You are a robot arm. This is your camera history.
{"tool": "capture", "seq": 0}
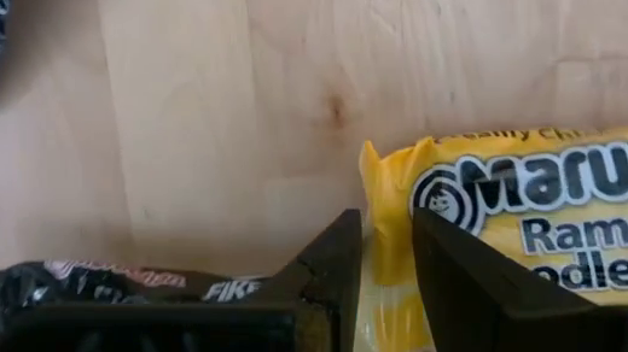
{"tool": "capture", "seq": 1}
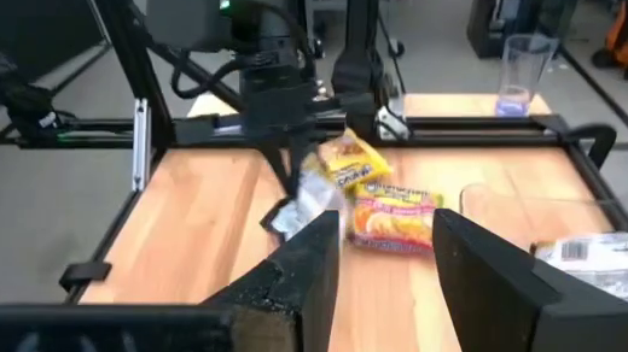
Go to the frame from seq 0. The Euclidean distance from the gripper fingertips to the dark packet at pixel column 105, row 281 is 7.9 cm.
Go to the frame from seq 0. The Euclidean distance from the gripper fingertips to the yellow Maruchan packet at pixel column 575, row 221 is 4.9 cm.
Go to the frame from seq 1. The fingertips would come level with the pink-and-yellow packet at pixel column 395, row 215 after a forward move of 37.9 cm.
